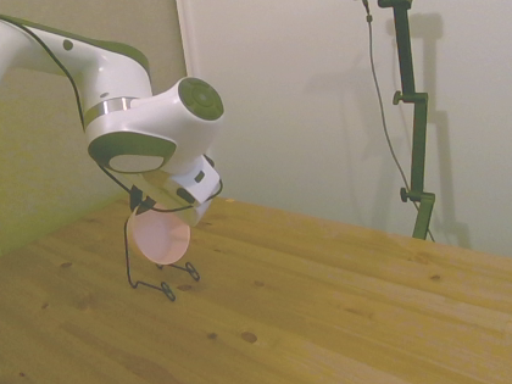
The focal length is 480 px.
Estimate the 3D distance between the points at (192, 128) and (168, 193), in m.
0.191
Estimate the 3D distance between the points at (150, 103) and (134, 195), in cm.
27.6
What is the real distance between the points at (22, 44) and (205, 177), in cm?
32.3
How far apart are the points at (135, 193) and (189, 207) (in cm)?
11.7
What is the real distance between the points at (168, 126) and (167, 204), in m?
0.217
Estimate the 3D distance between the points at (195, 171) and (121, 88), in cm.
18.3
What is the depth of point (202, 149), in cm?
65.5
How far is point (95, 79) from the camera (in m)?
0.619
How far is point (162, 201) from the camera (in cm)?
77.8
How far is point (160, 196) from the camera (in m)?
0.773
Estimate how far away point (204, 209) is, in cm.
74.6
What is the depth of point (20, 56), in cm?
55.3
